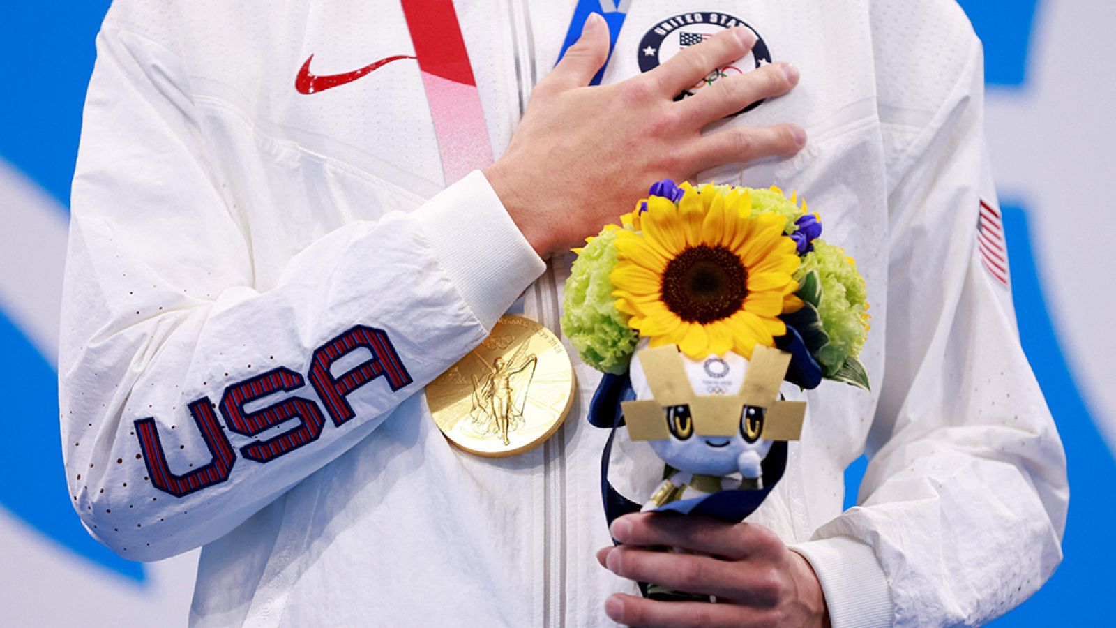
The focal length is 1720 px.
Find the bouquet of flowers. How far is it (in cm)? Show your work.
Location: (712, 334)
Endpoints: (689, 512), (736, 187)
Size in the image = √((736 - 689)² + (512 - 187)²) = 328 px
Actual size ≈ 16.8 cm
Distance from the camera = focal length · actual size / size in the image = 1720 · 16.8 / 328 = 88.1 cm
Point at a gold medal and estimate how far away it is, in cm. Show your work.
Location: (505, 390)
Endpoints: (446, 437), (561, 345)
Size in the image = √((561 - 446)² + (437 - 345)²) = 147 px
Actual size ≈ 9.1 cm
Distance from the camera = focal length · actual size / size in the image = 1720 · 9.1 / 147 = 106.5 cm
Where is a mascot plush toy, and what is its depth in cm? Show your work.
Location: (710, 417)
Endpoints: (628, 428), (803, 408)
Size in the image = √((803 - 628)² + (428 - 408)²) = 176 px
Actual size ≈ 8.9 cm
Distance from the camera = focal length · actual size / size in the image = 1720 · 8.9 / 176 = 87.0 cm
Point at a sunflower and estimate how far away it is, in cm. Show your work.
Location: (706, 273)
Endpoints: (616, 248), (797, 297)
Size in the image = √((797 - 616)² + (297 - 248)²) = 188 px
Actual size ≈ 9.6 cm
Distance from the camera = focal length · actual size / size in the image = 1720 · 9.6 / 188 = 87.8 cm
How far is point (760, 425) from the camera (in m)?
0.870
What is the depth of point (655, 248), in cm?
88.2
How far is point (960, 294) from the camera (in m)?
1.225
